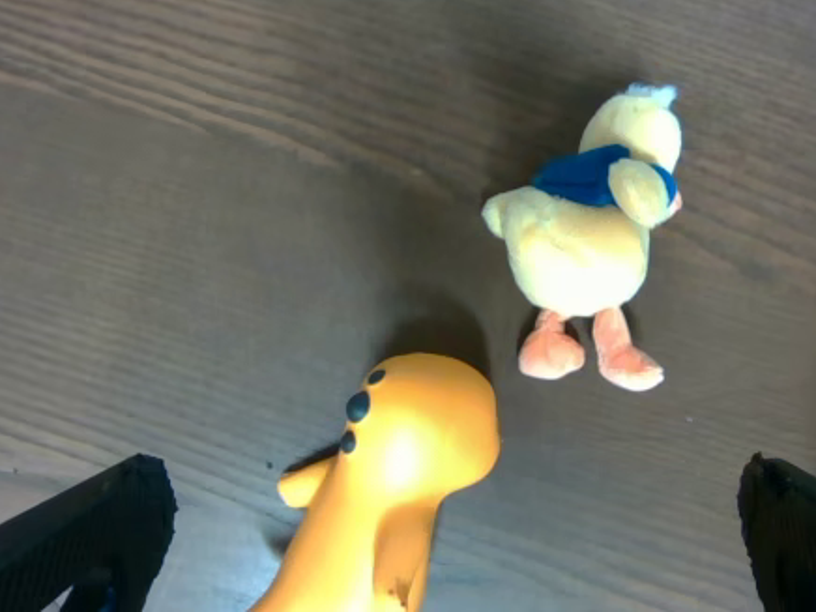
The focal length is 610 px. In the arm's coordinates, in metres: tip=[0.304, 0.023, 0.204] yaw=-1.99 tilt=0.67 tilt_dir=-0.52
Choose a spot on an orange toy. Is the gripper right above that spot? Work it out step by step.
Orange toy: pixel (418, 451)
Spot straight below the gripper: (415, 436)
Gap right in the image ≈ 0.002 m
Gap up in the image ≈ -0.006 m
Image right, in the arm's axes = (cos(yaw), sin(yaw)) = (cos(-1.99), sin(-1.99)) = (-0.407, -0.913)
Image up, in the arm's axes = (-sin(yaw), cos(yaw)) = (0.913, -0.407)
Move = gap right * image right + gap up * image up = 0.002 * (-0.407, -0.913) + (-0.006) * (0.913, -0.407) = (-0.006, 0.001) m
New position = tip + move = (0.304, 0.023) + (-0.006, 0.001) = (0.298, 0.024) m
Distance to move = sqrt((-0.006)^2 + 0.001^2) = 0.006 m
Lined up (within 0.02 m)? 0.006 < 0.02, so yes
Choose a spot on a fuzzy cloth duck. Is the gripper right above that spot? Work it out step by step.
Fuzzy cloth duck: pixel (571, 221)
Spot straight below the gripper: (415, 436)
Gap right in the image ≈ 0.065 m
Gap up in the image ≈ 0.090 m
Image right, in the arm's axes = (cos(yaw), sin(yaw)) = (cos(-1.99), sin(-1.99)) = (-0.407, -0.913)
Image up, in the arm's axes = (-sin(yaw), cos(yaw)) = (0.913, -0.407)
Move = gap right * image right + gap up * image up = 0.065 * (-0.407, -0.913) + 0.090 * (0.913, -0.407) = (0.056, -0.096) m
New position = tip + move = (0.304, 0.023) + (0.056, -0.096) = (0.360, -0.073) m
Distance to move = sqrt(0.056^2 + (-0.096)^2) = 0.111 m
Lined up (within 0.02 m)? 0.111 >= 0.02, so no
